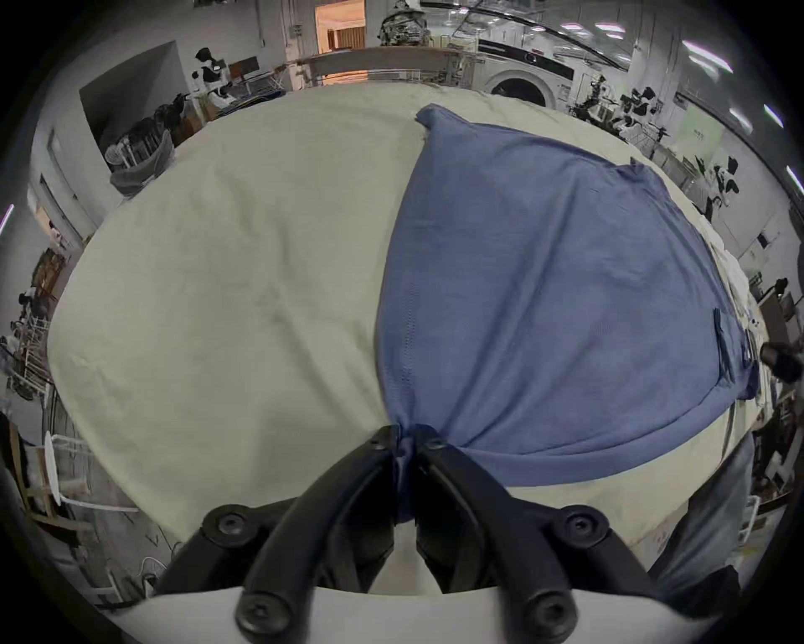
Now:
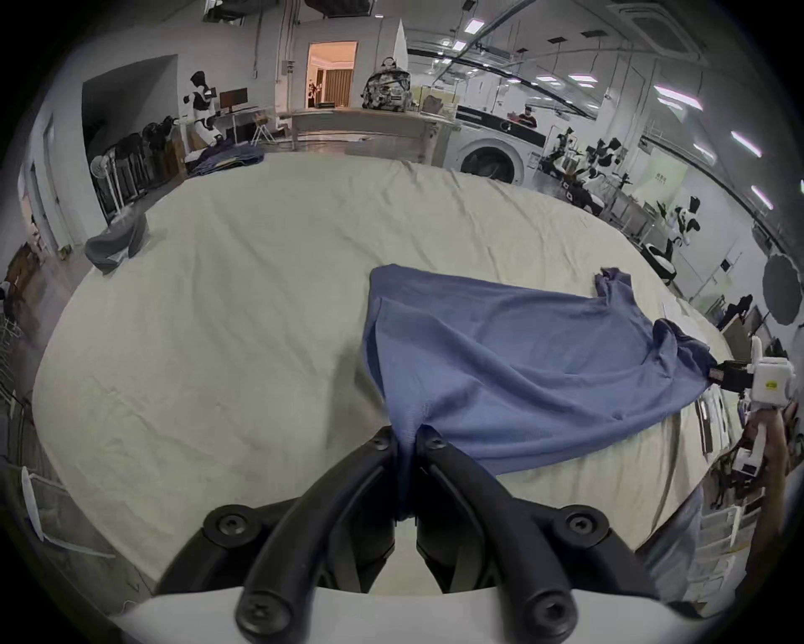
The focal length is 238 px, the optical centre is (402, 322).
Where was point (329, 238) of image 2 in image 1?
[357, 117]
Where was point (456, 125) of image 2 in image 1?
[480, 58]
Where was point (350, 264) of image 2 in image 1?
[379, 127]
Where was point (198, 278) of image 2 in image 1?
[223, 161]
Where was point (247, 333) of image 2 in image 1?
[269, 176]
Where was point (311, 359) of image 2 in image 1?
[336, 180]
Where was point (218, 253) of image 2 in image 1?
[244, 143]
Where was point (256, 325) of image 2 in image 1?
[279, 169]
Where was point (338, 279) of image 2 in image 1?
[367, 135]
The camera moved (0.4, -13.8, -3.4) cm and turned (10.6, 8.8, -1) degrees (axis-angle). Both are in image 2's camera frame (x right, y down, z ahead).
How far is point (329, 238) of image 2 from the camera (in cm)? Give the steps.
Same point in image 1: (357, 117)
Lens distortion: too large to triangulate
Estimated depth ~ 36.5 cm
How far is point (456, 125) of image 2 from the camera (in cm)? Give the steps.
Same point in image 1: (480, 58)
Lens distortion: too large to triangulate
Estimated depth ~ 101.0 cm
